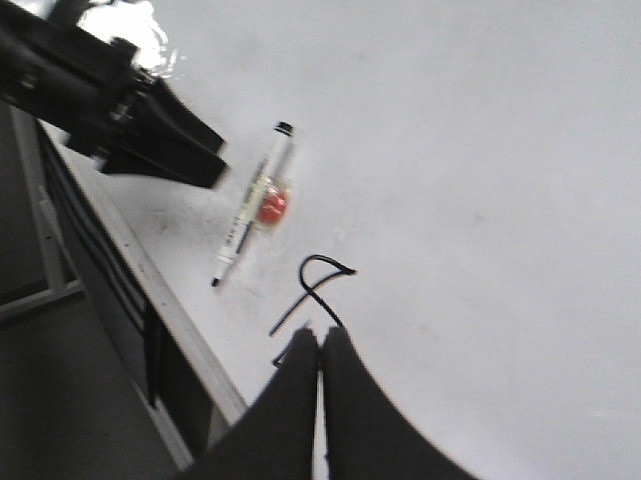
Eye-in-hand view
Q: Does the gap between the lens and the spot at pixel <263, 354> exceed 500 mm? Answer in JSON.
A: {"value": false}
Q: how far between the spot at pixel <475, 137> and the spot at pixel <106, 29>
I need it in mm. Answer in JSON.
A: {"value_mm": 442}
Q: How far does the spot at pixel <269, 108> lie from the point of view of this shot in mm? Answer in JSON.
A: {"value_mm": 414}
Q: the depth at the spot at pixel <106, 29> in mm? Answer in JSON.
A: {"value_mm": 552}
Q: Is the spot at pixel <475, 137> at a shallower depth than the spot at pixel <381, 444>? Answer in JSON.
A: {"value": false}
